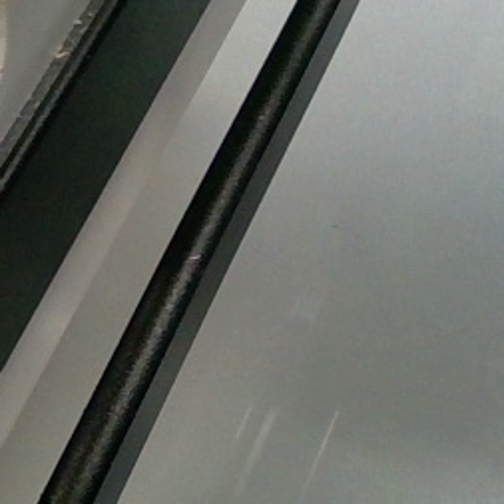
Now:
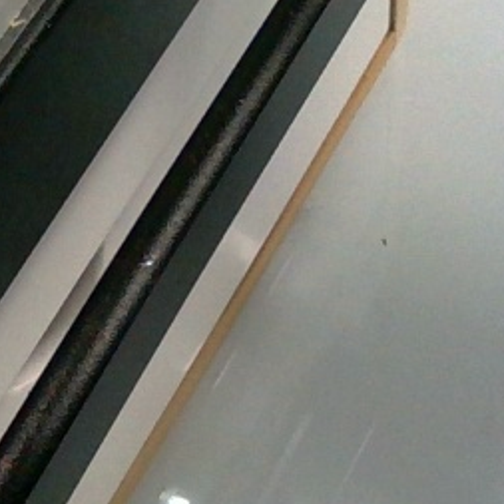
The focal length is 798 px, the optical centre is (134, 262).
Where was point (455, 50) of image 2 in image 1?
out of view
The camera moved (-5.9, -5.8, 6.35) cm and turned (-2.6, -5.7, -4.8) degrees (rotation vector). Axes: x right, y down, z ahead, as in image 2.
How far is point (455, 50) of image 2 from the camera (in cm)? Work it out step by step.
Same point in image 1: out of view, so can't triangulate
Depth ≈ 30.1 cm
